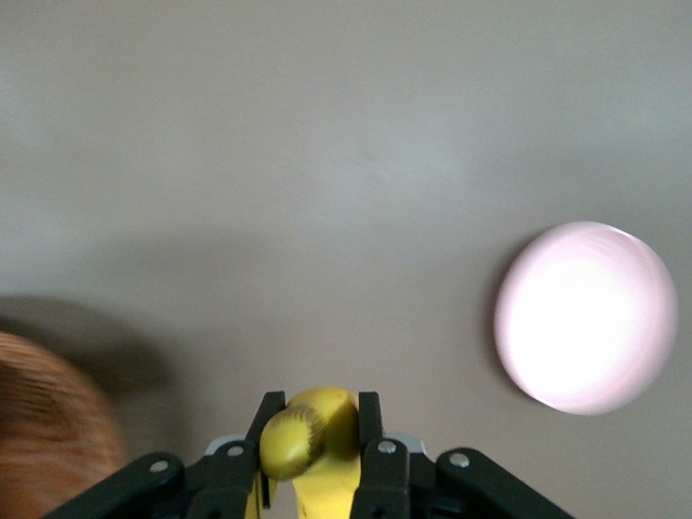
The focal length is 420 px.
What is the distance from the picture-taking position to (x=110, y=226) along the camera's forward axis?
1.180 feet

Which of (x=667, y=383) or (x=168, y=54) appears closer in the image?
(x=168, y=54)

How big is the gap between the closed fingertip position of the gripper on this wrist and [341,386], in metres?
0.26

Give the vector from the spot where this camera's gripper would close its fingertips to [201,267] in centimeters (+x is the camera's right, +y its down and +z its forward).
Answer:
(-12.2, -5.4, 21.3)

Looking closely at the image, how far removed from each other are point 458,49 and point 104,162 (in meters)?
0.34

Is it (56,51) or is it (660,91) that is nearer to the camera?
(56,51)

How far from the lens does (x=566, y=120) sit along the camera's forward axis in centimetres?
43.1

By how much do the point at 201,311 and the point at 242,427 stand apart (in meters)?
0.12

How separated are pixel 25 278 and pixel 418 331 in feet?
1.17

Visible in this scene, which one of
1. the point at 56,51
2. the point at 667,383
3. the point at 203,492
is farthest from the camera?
the point at 667,383

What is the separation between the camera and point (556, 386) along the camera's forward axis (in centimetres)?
44.8

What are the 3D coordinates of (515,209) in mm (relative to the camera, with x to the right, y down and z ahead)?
(171, -54, 430)

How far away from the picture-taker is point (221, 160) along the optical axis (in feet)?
1.22

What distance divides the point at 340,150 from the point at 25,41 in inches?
10.57

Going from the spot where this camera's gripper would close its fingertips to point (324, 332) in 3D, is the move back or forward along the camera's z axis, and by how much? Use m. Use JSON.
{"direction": "forward", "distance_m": 0.241}

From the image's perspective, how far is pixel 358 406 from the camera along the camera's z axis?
147 millimetres

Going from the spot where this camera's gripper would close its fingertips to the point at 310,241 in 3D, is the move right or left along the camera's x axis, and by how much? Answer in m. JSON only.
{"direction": "left", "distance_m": 0.025}

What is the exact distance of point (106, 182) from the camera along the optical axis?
0.35 meters

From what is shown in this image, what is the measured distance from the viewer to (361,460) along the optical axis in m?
0.12

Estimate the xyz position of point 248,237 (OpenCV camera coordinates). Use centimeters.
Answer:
(-9.2, -2.2, 38.2)

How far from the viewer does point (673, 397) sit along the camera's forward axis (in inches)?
19.31

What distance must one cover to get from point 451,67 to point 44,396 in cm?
46.7

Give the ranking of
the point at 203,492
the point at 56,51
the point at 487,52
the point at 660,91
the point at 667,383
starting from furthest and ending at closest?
the point at 667,383
the point at 660,91
the point at 487,52
the point at 56,51
the point at 203,492

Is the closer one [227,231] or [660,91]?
[227,231]

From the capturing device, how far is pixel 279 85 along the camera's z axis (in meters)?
0.38

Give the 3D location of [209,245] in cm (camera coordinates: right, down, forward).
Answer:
(-12.6, -1.4, 37.6)

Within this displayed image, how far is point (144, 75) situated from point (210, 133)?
7.1 centimetres
